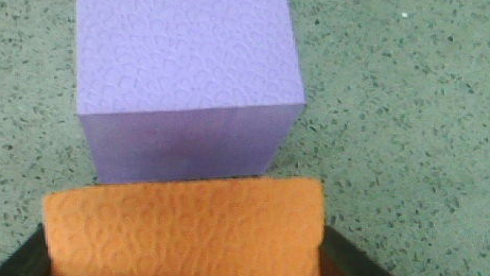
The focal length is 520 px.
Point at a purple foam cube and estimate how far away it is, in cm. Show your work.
Location: (191, 87)
Opposite edges: (77, 58), (296, 51)
Size in the image = √((296 - 77)² + (58 - 51)²) = 219 px
Real size ≈ 6.0 cm
Distance from the camera = focal length × real size / size in the image = 520 × 6.0 / 219 = 14.2 cm
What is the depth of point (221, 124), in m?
0.146
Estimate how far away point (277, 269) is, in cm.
10.1
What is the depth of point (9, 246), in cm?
17.8
